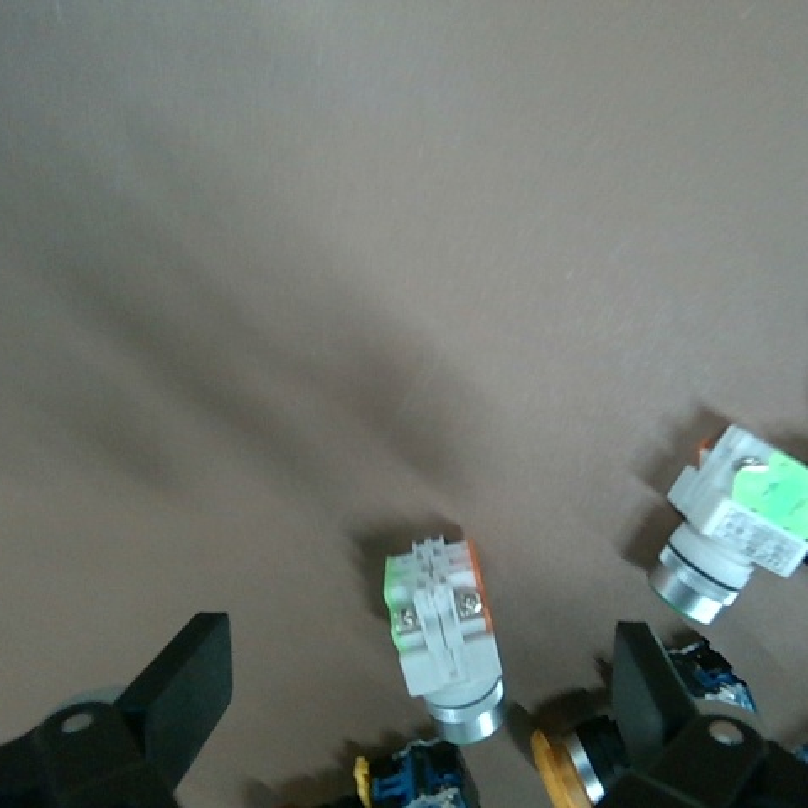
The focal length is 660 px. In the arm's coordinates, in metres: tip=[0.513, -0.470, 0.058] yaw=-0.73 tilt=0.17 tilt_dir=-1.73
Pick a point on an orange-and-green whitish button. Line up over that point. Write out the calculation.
Orange-and-green whitish button: at (441, 632)
Going straight down, the gripper lands at: (420, 594)
Error right in the picture ~ 0.006 m
Error up in the picture ~ -0.011 m
Picture right, in the arm's axes = (cos(yaw), sin(yaw)) = (cos(-0.73), sin(-0.73)) = (0.745, -0.667)
Picture up, in the arm's axes = (-sin(yaw), cos(yaw)) = (0.667, 0.745)
Move = error right * picture right + error up * picture up = 0.006 * (0.745, -0.667) + (-0.011) * (0.667, 0.745) = (-0.003, -0.012) m
Target = tip + move = (0.513, -0.470) + (-0.003, -0.012) = (0.510, -0.482) m
Length of the move = sqrt((-0.003)**2 + (-0.012)**2) = 0.012 m
Lined up before moving (within 0.02 m)? 0.012 < 0.02, so yes
